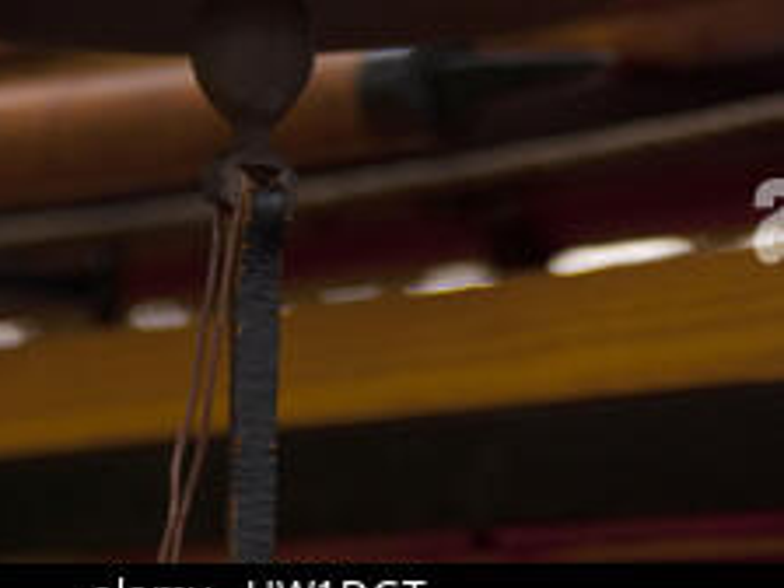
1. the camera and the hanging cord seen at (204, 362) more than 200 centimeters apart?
no
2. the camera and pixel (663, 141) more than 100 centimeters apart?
yes
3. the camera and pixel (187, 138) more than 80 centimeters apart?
yes
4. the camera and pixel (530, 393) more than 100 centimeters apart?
yes
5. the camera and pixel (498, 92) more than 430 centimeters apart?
no
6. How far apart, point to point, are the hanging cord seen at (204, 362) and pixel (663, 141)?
47.7 centimeters
